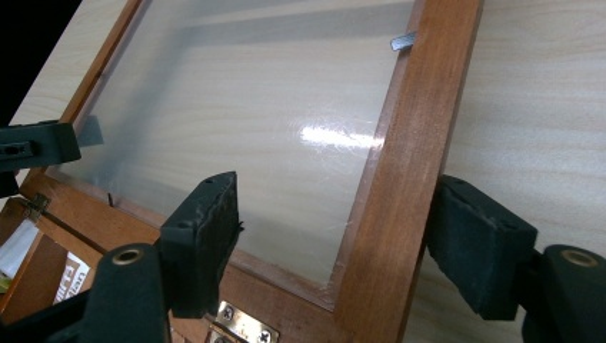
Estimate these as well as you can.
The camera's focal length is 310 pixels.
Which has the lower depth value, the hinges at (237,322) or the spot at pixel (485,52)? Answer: Going with the hinges at (237,322).
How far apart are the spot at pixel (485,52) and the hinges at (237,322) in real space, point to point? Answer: Around 0.156 m.
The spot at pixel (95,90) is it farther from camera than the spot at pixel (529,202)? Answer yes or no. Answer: Yes.
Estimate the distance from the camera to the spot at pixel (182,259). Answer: 0.067 m or so.
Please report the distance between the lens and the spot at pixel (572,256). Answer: Around 0.061 m.
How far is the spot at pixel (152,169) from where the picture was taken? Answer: Maybe 0.231 m.
